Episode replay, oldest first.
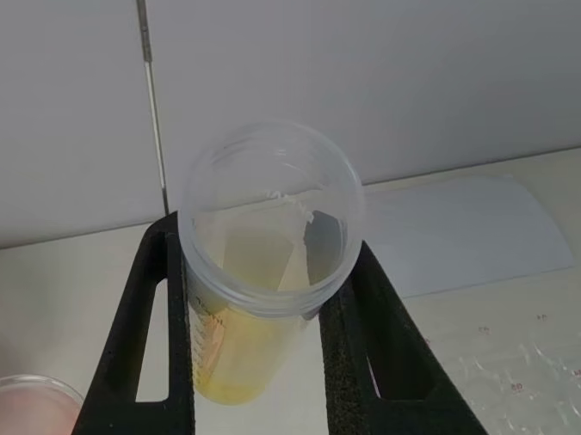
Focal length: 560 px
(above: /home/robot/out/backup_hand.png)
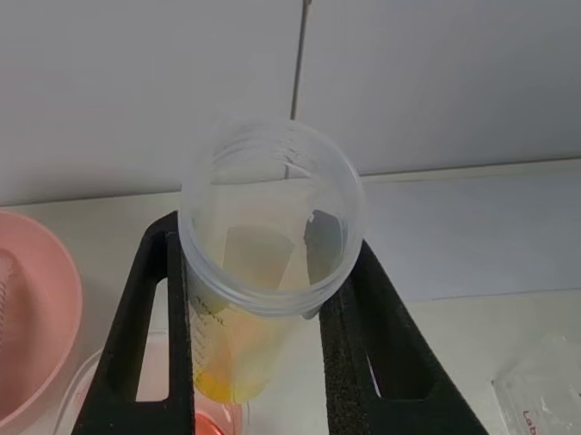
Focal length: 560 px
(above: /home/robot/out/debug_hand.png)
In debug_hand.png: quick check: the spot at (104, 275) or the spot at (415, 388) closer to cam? The spot at (415, 388)
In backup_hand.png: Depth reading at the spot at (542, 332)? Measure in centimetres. Approx. 42.5cm
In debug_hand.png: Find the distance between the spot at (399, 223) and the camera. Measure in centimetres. Approx. 43.0cm
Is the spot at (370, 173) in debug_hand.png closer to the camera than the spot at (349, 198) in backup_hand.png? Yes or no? No
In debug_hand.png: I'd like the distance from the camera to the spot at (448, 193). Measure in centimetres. Approx. 45.2cm
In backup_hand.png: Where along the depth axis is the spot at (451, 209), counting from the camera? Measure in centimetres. Approx. 49.4cm
